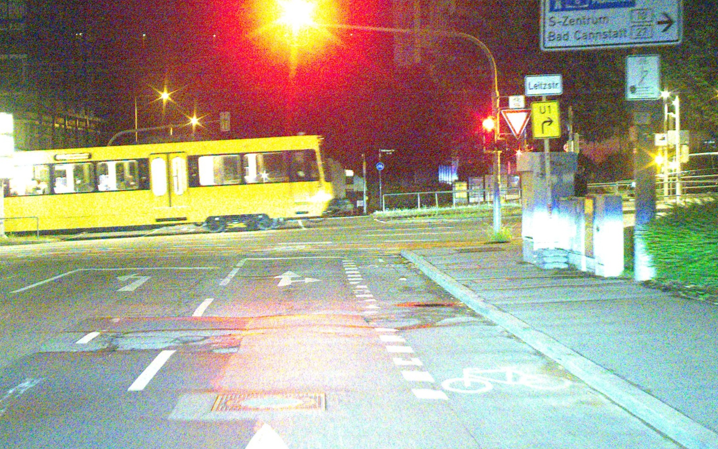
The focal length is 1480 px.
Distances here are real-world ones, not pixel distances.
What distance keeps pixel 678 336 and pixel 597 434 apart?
14.9 ft

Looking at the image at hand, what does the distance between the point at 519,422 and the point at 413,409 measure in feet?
2.77

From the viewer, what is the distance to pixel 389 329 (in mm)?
16080

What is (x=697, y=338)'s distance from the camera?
13389mm

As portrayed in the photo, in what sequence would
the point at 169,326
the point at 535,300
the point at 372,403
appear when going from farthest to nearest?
the point at 535,300 > the point at 169,326 > the point at 372,403

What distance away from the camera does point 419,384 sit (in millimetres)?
11685

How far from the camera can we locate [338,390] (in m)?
11.3

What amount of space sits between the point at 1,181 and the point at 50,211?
223cm

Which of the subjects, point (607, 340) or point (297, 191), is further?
point (297, 191)

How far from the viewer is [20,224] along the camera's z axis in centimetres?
5588

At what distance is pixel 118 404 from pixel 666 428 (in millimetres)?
3916

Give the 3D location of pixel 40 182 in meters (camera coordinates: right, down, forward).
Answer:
(-12.52, -1.64, 58.27)

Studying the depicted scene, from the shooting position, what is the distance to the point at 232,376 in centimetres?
1227

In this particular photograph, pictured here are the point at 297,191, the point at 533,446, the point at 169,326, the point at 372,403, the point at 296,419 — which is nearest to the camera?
the point at 533,446

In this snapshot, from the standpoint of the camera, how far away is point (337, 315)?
17.9 meters

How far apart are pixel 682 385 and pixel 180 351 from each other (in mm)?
5381

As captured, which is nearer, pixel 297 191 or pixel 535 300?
pixel 535 300

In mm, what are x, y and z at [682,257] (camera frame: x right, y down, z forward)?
(3975, 405, 18191)

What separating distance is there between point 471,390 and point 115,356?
12.6 ft

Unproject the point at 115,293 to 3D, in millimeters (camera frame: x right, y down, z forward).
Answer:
(-3668, 1027, 22262)

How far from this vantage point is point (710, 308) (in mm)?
16188

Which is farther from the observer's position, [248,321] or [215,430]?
[248,321]

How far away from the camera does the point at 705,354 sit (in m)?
12.2
